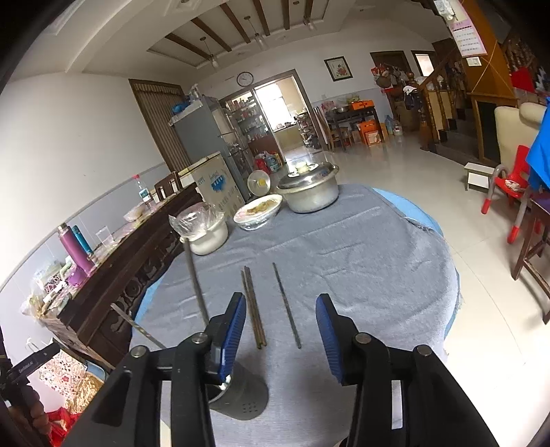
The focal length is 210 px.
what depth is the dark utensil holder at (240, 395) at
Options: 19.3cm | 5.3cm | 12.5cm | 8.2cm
19.3cm
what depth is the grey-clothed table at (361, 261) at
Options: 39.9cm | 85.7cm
39.9cm
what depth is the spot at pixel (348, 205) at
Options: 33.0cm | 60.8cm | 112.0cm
60.8cm
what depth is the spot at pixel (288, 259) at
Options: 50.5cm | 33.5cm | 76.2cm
50.5cm
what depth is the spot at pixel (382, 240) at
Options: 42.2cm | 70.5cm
42.2cm
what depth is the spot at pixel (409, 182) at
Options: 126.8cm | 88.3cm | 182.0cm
182.0cm
